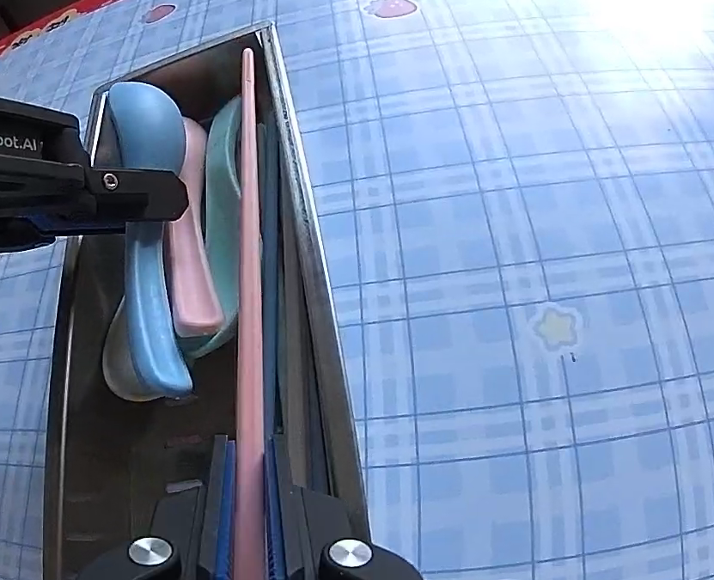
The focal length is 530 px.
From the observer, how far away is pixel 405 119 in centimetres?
23.2

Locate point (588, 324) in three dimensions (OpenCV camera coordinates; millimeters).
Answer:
(81, 11, 171)

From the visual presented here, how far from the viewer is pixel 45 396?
195 millimetres

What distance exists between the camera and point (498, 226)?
196 millimetres

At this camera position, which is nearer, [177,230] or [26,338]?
[177,230]

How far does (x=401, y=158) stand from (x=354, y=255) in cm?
5.1

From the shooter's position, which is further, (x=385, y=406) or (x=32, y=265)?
(x=32, y=265)

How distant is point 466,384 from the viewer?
0.169 metres

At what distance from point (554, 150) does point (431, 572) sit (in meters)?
0.168

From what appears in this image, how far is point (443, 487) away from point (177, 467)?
0.307 ft

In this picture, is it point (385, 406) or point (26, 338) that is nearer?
point (385, 406)

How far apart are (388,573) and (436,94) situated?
213mm

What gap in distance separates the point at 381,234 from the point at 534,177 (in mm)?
69

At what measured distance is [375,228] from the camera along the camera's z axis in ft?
0.674

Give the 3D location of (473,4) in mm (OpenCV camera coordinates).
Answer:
(75, -162, 269)

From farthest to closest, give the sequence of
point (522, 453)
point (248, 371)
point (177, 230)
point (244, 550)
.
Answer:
point (177, 230)
point (522, 453)
point (248, 371)
point (244, 550)

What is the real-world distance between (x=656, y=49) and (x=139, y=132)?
0.262 m

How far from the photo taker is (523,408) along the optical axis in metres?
0.162

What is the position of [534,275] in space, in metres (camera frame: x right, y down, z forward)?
(0.065, -0.006, 0.184)

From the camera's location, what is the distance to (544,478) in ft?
0.492

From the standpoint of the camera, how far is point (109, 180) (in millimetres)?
145

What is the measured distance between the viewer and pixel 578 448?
0.152m

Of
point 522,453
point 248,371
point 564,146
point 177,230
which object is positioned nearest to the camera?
point 248,371
